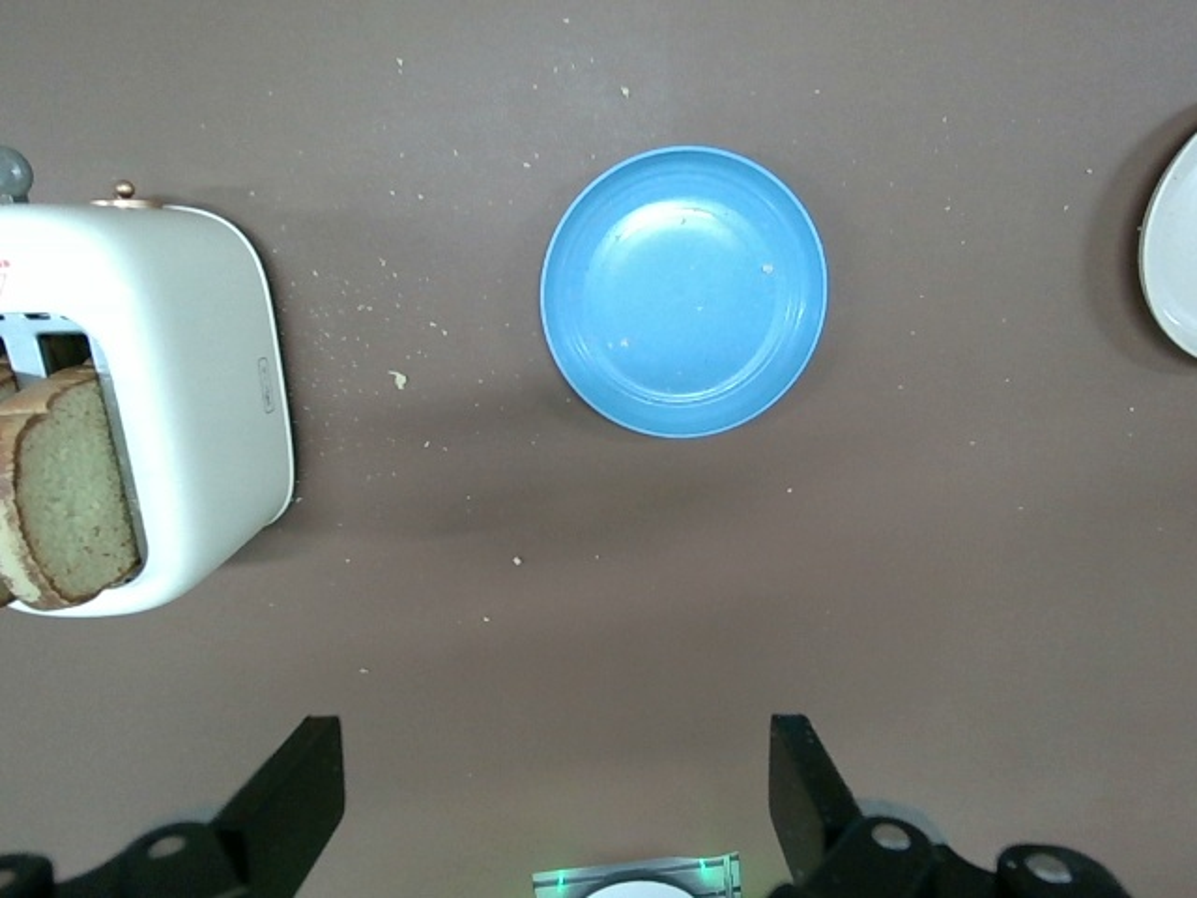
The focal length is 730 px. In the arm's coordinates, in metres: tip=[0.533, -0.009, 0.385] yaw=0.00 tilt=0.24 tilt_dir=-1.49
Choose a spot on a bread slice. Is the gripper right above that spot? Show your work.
Bread slice: pixel (68, 543)
Where the gripper would land: (578, 378)
Gap right in the picture ≈ -0.243 m
Gap up in the picture ≈ -0.031 m
Picture right, in the arm's axes = (cos(yaw), sin(yaw)) = (cos(0.00), sin(0.00)) = (1.000, 0.000)
Picture up, in the arm's axes = (-sin(yaw), cos(yaw)) = (0.000, 1.000)
Move = gap right × picture right + gap up × picture up = -0.243 × (1.000, 0.000) + (-0.031) × (0.000, 1.000) = (-0.243, -0.031) m
Target = tip + move = (0.533, -0.009) + (-0.243, -0.031) = (0.290, -0.040) m
Distance to move = √((-0.243)² + (-0.031)²) = 0.245 m
Lined up (within 0.02 m)? 0.245 ≥ 0.02, so no
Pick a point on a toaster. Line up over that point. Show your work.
Toaster: pixel (152, 290)
Where the gripper would land: (578, 378)
Gap right in the picture ≈ -0.211 m
Gap up in the picture ≈ 0.081 m
Picture right, in the arm's axes = (cos(yaw), sin(yaw)) = (cos(0.00), sin(0.00)) = (1.000, 0.000)
Picture up, in the arm's axes = (-sin(yaw), cos(yaw)) = (0.000, 1.000)
Move = gap right × picture right + gap up × picture up = -0.211 × (1.000, 0.000) + 0.081 × (0.000, 1.000) = (-0.211, 0.081) m
Target = tip + move = (0.533, -0.009) + (-0.211, 0.081) = (0.322, 0.072) m
Distance to move = √((-0.211)² + 0.081²) = 0.226 m
Lined up already (within 0.02 m)? 0.226 ≥ 0.02, so no
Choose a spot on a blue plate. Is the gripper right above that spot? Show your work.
Blue plate: pixel (683, 281)
Where the gripper would land: (578, 378)
Gap right in the picture ≈ 0.077 m
Gap up in the picture ≈ 0.065 m
Picture right, in the arm's axes = (cos(yaw), sin(yaw)) = (cos(0.00), sin(0.00)) = (1.000, 0.000)
Picture up, in the arm's axes = (-sin(yaw), cos(yaw)) = (0.000, 1.000)
Move = gap right × picture right + gap up × picture up = 0.077 × (1.000, 0.000) + 0.065 × (0.000, 1.000) = (0.077, 0.065) m
Target = tip + move = (0.533, -0.009) + (0.077, 0.065) = (0.610, 0.056) m
Distance to move = √(0.077² + 0.065²) = 0.101 m
Lined up (within 0.02 m)? 0.101 ≥ 0.02, so no
